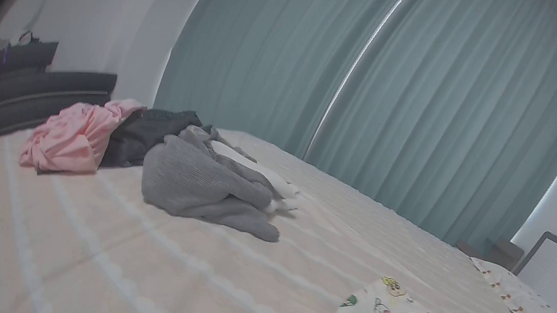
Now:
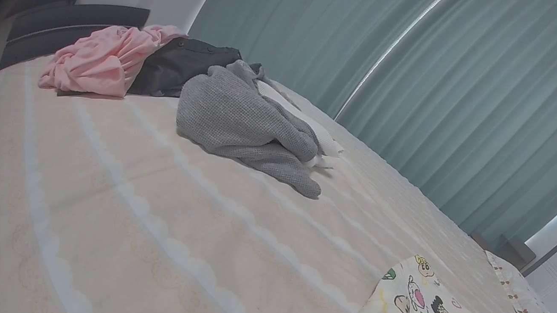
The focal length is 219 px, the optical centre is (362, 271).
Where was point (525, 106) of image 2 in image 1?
[482, 110]
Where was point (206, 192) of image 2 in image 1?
[170, 252]
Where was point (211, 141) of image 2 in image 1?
[173, 205]
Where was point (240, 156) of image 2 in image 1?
[202, 214]
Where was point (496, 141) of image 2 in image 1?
[461, 149]
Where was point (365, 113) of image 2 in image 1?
[333, 146]
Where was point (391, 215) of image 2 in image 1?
[359, 243]
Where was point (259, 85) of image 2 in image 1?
[213, 144]
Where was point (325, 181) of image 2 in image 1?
[287, 222]
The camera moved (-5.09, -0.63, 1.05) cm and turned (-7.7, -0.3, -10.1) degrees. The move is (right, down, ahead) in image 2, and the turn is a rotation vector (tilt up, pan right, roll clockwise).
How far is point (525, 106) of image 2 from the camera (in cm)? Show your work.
Match in image 1: (482, 110)
Lens distortion: too large to triangulate
Depth ≈ 98.0 cm
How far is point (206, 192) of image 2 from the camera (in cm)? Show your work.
Match in image 1: (170, 252)
Lens distortion: too large to triangulate
Depth ≈ 17.8 cm
